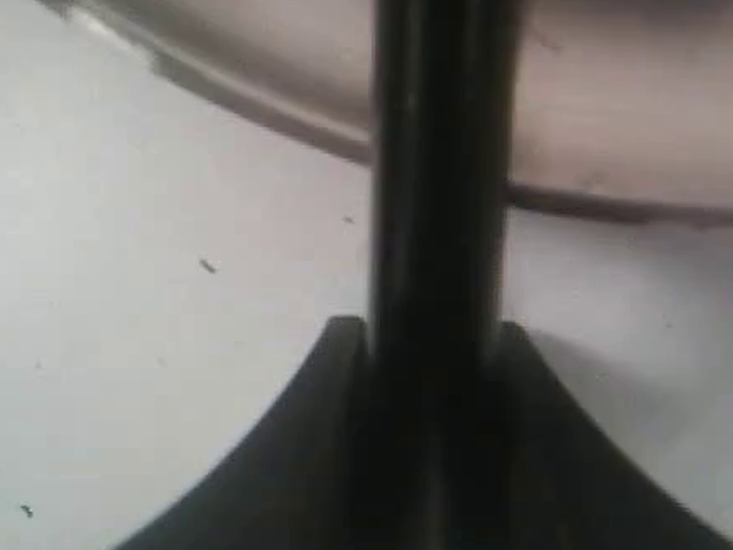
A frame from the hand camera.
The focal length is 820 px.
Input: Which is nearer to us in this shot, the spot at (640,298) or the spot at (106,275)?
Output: The spot at (640,298).
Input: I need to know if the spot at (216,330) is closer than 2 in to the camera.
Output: No.
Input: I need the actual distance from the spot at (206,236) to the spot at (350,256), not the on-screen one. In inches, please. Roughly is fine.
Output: 1 in.
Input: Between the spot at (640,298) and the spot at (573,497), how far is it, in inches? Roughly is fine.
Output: 2 in.
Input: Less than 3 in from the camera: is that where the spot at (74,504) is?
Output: No.
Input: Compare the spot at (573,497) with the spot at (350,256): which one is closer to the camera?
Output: The spot at (573,497).
